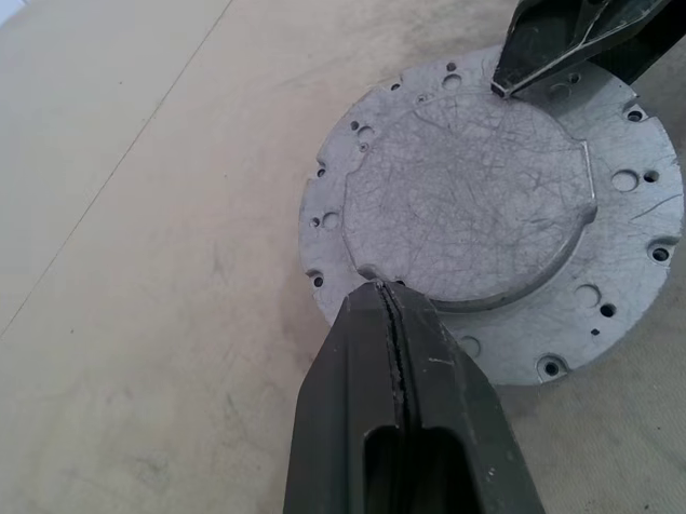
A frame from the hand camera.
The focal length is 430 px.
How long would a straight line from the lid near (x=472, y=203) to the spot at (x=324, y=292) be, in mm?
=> roughly 47 millimetres
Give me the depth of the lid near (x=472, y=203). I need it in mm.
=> roughly 109 millimetres
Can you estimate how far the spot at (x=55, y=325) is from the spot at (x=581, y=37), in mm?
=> roughly 249 millimetres
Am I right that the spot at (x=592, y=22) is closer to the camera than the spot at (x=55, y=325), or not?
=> yes
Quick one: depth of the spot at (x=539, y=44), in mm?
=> roughly 120 millimetres
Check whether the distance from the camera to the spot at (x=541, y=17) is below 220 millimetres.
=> yes
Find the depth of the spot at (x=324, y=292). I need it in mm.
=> roughly 123 millimetres
